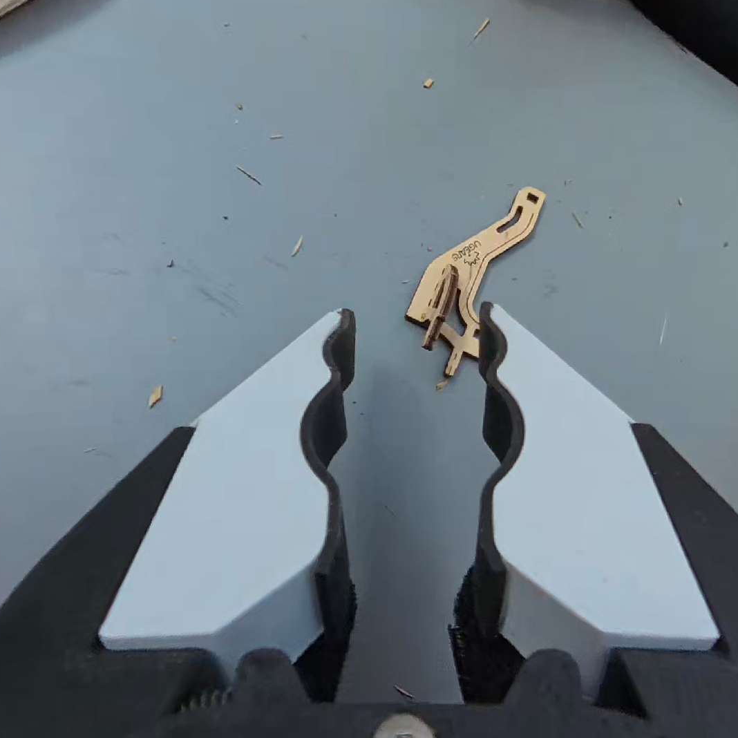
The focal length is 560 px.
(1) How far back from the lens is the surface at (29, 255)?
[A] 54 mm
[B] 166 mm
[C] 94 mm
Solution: B
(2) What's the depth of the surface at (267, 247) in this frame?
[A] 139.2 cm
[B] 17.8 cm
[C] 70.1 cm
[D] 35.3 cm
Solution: B
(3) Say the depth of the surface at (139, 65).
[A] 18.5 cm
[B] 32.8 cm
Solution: A
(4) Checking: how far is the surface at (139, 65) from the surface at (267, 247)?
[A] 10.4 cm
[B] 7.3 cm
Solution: B
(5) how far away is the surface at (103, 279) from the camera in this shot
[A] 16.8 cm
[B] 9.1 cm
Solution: A
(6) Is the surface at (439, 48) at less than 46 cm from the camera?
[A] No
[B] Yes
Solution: B
